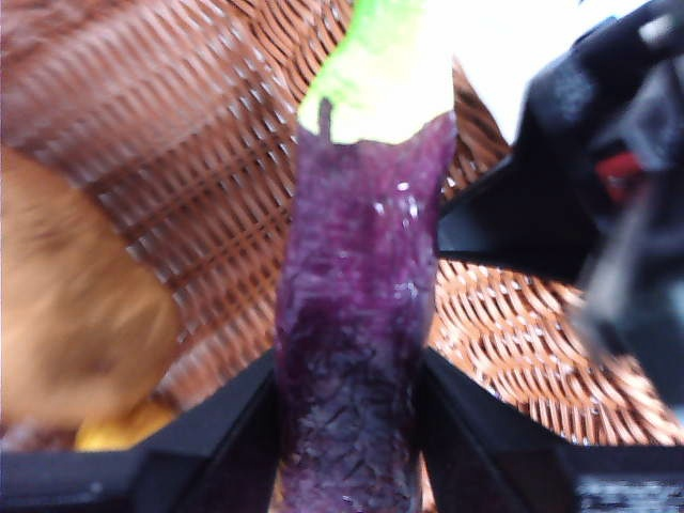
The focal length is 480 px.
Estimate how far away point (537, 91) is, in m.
0.13
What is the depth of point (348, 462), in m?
0.10
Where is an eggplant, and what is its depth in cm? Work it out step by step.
Location: (357, 280)
Endpoints: (287, 249), (435, 263)
Size in pixels = sqrt((435 - 287)^2 + (263 - 249)^2) = 149 px
Physical size ≈ 2.9 cm
Distance from the camera = focal length * physical size / size in pixels = 480 * 2.9 / 149 = 9.3 cm
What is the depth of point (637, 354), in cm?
8.7
